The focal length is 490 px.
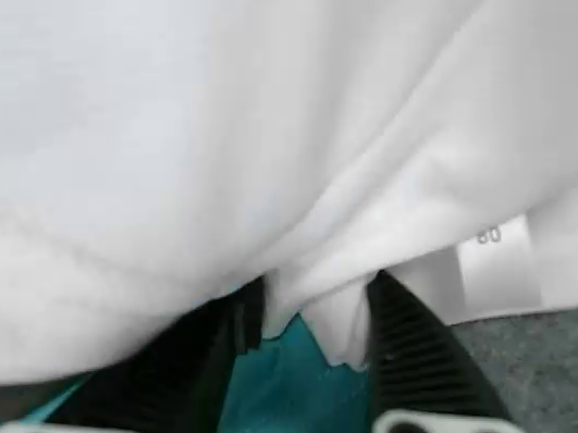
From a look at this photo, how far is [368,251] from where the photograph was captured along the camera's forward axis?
0.391 feet

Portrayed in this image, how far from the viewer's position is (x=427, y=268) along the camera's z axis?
0.414 ft

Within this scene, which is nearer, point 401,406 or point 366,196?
point 401,406

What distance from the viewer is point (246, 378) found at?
4.91 inches

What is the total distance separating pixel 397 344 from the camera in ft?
0.33

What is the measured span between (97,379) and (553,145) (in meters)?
0.11

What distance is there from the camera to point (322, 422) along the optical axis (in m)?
0.13

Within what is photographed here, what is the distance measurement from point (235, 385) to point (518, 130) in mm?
92

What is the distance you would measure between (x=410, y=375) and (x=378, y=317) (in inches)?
0.74

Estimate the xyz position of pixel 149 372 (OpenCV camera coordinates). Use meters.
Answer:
(-0.026, 0.030, 0.094)

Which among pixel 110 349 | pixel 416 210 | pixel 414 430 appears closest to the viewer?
pixel 414 430

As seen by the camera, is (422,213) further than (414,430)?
Yes

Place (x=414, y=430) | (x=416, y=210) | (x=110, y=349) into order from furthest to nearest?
(x=416, y=210) > (x=110, y=349) > (x=414, y=430)

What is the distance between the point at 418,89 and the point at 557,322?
74 mm

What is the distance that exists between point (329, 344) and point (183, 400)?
0.153 feet

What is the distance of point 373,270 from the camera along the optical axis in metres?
0.12

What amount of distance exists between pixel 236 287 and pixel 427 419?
0.05 m

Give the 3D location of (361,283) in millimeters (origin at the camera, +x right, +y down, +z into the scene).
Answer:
(18, 16, 122)

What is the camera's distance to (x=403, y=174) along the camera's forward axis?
0.385 feet

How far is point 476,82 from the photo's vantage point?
11.6cm

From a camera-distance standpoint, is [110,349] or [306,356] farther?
[306,356]

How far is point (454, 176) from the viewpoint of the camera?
4.62 inches

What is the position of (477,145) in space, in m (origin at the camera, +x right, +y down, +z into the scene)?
(0.044, -0.017, 0.117)
